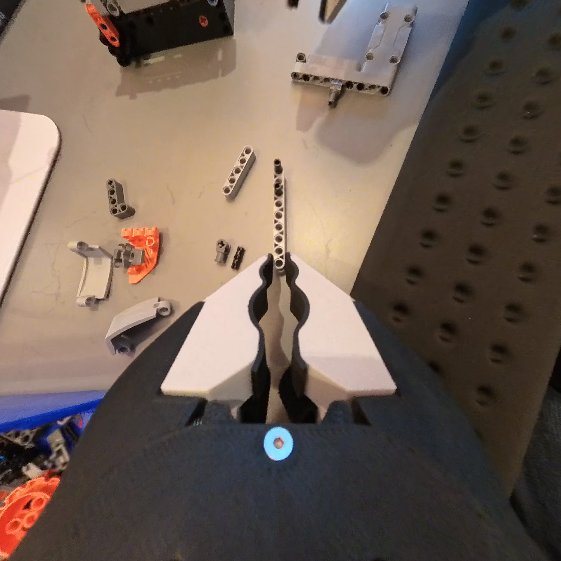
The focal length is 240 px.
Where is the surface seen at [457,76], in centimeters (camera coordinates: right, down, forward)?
(10.4, -12.0, 13.9)

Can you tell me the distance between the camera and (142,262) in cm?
16.3

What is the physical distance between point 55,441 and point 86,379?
4.1 cm

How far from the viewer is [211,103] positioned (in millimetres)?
188

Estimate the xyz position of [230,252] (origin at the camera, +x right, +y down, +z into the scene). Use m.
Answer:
(-0.036, -0.020, 0.168)

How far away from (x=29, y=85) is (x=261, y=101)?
23.6 centimetres

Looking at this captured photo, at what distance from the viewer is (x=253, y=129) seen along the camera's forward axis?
17.9cm

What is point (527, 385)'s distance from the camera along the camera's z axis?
110 mm

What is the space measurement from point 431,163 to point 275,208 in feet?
0.307

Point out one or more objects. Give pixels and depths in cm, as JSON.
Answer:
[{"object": "grey tabletop", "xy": [182, 127], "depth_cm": 19.0}, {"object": "short grey five-hole beam", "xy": [239, 172], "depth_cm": 17.3}, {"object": "long light-grey perforated plastic beam", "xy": [279, 219], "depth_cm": 16.3}]

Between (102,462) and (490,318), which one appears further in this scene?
(490,318)

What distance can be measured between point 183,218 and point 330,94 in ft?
0.453

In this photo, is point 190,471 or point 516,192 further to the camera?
point 516,192

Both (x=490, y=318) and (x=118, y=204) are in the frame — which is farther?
(x=118, y=204)

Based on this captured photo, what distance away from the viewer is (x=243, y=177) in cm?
17.1

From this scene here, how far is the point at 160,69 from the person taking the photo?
0.661 ft

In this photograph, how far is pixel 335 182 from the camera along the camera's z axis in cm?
16.2

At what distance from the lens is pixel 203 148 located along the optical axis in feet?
0.602
